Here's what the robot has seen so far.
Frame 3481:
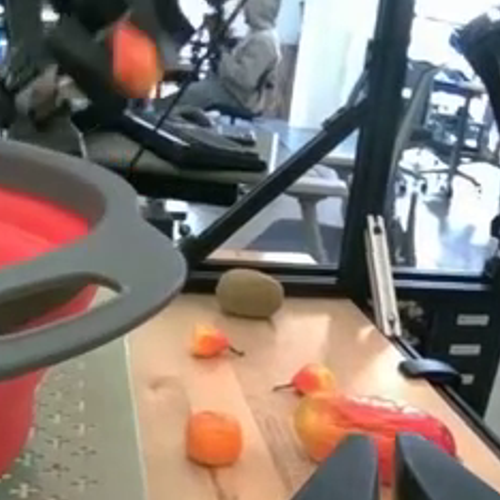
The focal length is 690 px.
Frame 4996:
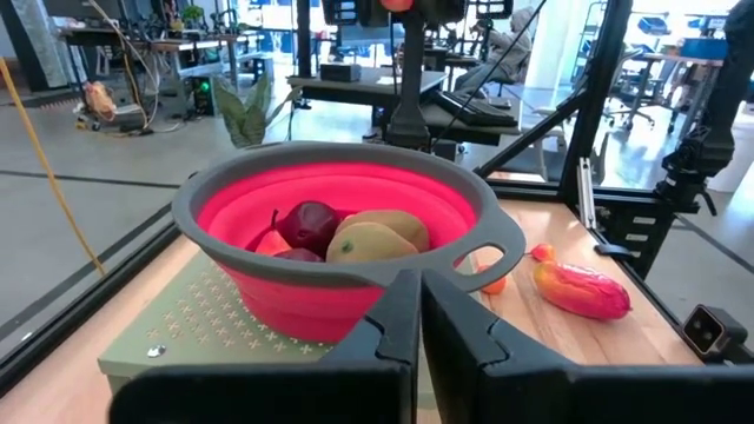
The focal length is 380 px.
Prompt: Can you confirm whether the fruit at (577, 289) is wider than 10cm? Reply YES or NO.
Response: NO.

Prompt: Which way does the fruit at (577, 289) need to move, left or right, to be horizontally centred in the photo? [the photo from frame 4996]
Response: Left.

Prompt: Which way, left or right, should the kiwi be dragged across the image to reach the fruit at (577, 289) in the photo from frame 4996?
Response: Right.

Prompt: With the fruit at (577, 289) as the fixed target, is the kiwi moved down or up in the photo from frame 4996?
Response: Down.

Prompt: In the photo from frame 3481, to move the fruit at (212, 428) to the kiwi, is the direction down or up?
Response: Up.

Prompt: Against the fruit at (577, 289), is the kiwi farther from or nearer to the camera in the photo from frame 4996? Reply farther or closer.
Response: Closer.

